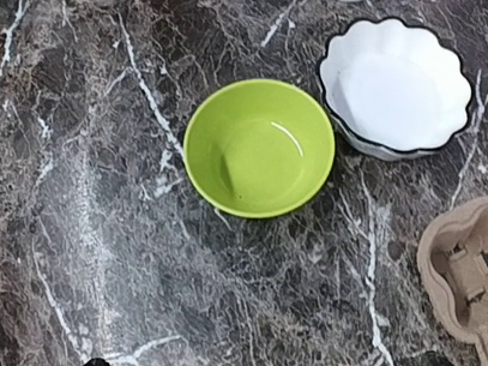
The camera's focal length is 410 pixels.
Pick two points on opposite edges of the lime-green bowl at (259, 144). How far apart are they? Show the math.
Physical size ≈ 11.2 cm
Opposite edges: (185, 148), (333, 148)
Size in pixels = 333 - 185 = 148 px
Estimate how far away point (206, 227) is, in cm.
33.6
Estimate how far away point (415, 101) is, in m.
0.36
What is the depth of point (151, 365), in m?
0.30
